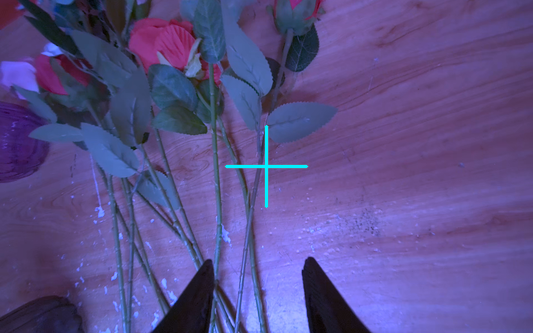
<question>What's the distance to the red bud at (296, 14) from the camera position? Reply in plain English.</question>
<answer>I'd say 16.4 centimetres.</answer>
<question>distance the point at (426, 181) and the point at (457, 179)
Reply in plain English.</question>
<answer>2.1 centimetres or so.</answer>
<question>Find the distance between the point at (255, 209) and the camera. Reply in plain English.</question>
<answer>Maybe 19.1 centimetres.</answer>
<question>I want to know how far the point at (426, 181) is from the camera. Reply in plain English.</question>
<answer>Roughly 15.6 centimetres.</answer>
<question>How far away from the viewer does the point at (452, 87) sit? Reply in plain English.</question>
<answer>That's 15.8 centimetres.</answer>
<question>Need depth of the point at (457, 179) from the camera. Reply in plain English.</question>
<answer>15.1 centimetres.</answer>
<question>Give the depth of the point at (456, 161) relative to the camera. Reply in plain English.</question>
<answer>It's about 15.3 centimetres away.</answer>
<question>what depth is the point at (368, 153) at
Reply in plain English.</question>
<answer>Maybe 17.0 centimetres.</answer>
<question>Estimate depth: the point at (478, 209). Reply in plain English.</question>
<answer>Maybe 14.6 centimetres.</answer>
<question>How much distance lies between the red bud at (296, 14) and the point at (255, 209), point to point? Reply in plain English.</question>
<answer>17.3 centimetres</answer>
